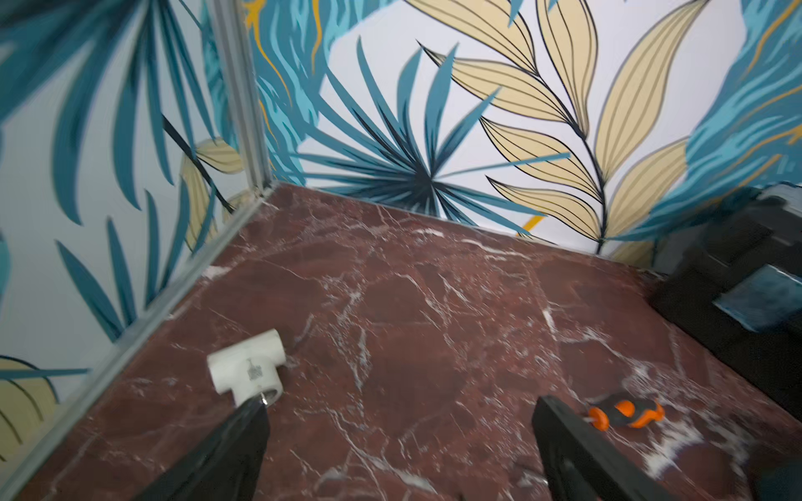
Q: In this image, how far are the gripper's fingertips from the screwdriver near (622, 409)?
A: 364 millimeters.
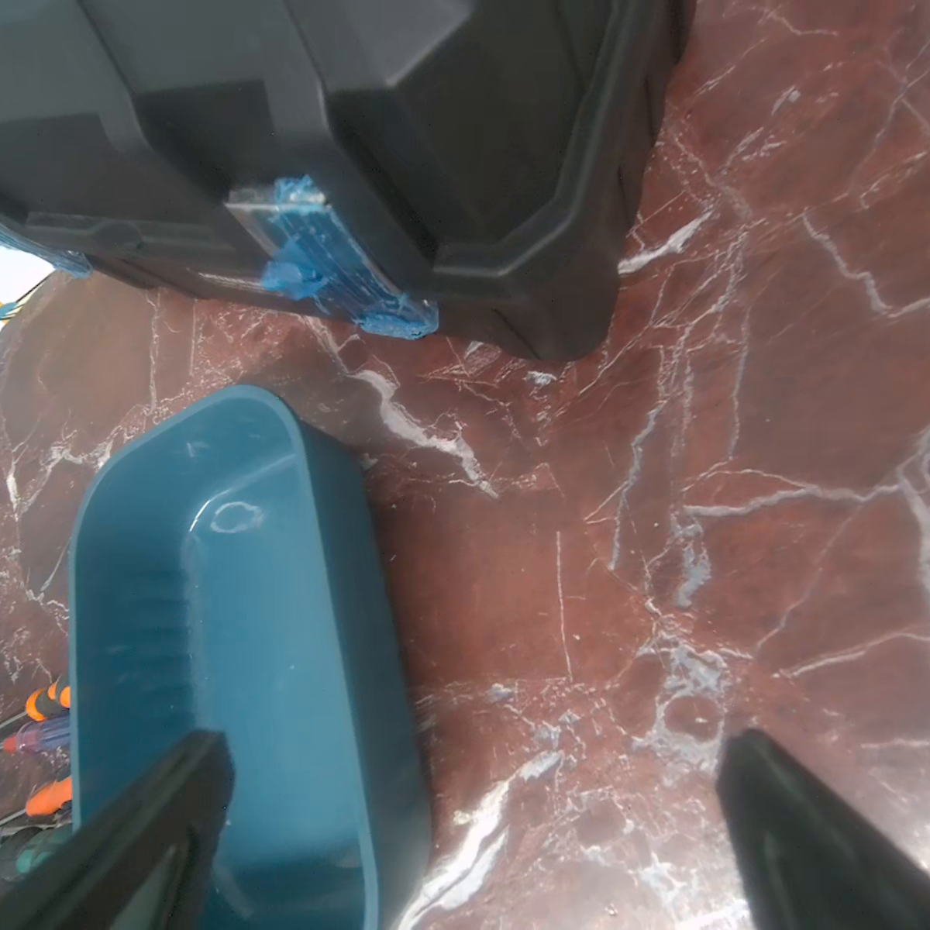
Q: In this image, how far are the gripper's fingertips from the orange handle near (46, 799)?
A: 384 millimeters.
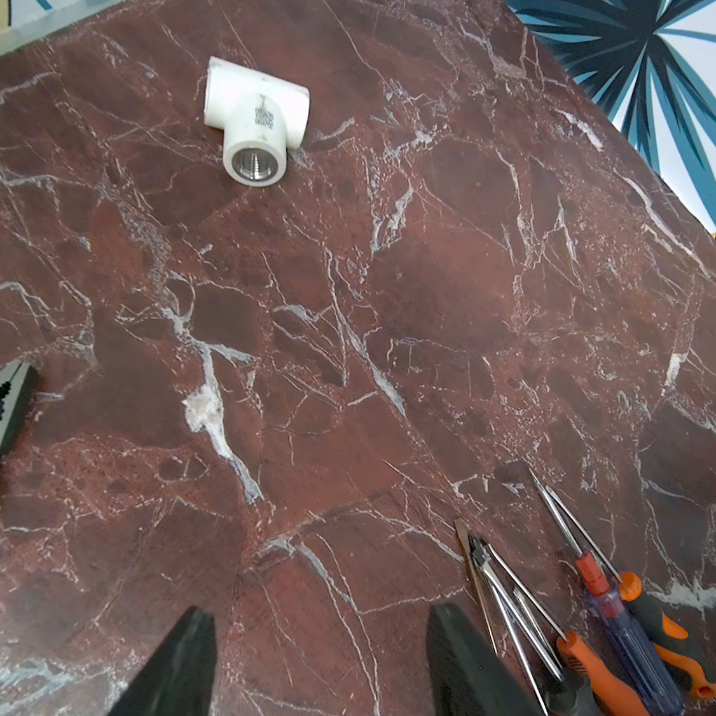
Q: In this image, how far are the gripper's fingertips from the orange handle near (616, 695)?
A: 262 millimeters.
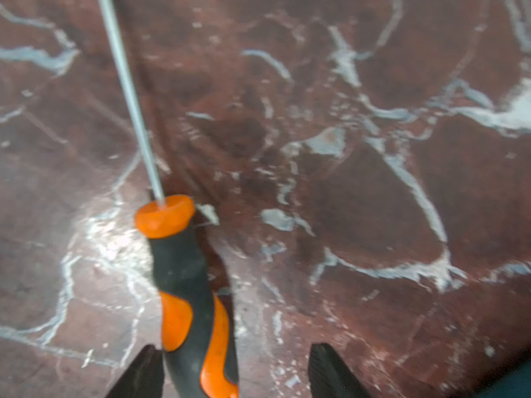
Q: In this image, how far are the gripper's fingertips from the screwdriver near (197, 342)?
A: 13 millimeters.
